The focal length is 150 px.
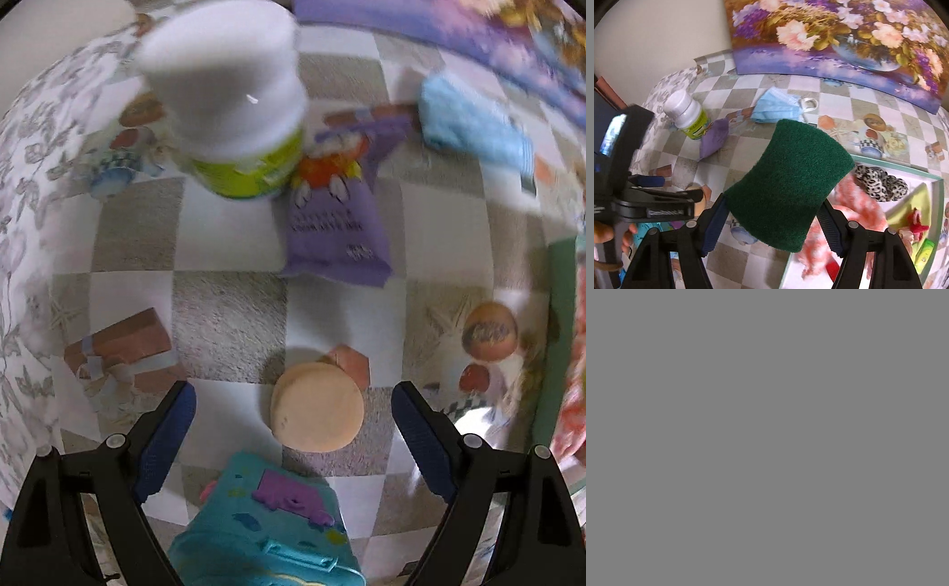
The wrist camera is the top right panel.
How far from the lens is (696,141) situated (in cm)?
27.0

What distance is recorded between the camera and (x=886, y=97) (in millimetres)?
248

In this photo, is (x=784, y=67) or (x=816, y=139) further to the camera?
(x=784, y=67)

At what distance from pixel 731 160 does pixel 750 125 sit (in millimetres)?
73

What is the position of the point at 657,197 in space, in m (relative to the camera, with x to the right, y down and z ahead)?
(-0.107, 0.047, 0.098)

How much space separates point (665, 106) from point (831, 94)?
1.015 ft

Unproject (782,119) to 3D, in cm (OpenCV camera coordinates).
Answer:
(0.9, -2.1, 12.5)

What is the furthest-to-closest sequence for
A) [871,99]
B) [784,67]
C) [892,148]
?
[784,67] → [871,99] → [892,148]

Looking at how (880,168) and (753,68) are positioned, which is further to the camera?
(753,68)

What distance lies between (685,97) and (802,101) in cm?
18.9

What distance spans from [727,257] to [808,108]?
0.952ft

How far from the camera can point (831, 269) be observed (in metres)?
0.110

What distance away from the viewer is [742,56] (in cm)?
30.1

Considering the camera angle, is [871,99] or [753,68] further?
[753,68]

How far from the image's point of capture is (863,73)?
0.815 feet

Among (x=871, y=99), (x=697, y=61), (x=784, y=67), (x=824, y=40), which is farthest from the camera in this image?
(x=697, y=61)

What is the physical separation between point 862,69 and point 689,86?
1.548 feet

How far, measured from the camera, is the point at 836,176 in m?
0.096

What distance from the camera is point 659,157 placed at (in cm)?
27.2

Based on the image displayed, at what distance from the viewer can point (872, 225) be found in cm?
11.7

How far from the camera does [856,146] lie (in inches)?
8.34

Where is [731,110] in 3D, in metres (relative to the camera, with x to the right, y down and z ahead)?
(-0.082, -0.071, 0.289)

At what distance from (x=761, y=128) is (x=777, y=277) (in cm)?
24.5
